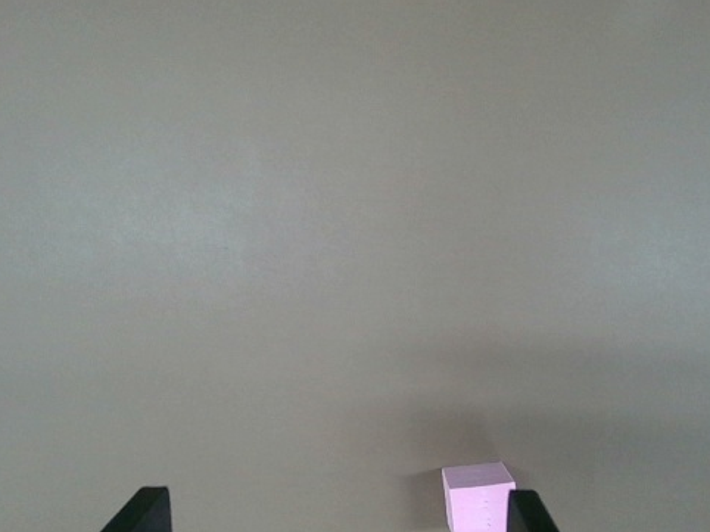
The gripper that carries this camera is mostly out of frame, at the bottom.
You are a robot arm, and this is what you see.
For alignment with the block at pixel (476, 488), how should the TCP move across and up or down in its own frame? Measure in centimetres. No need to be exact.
right 11 centimetres, then down 14 centimetres

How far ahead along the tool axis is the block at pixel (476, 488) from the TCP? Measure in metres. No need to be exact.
approximately 0.36 metres

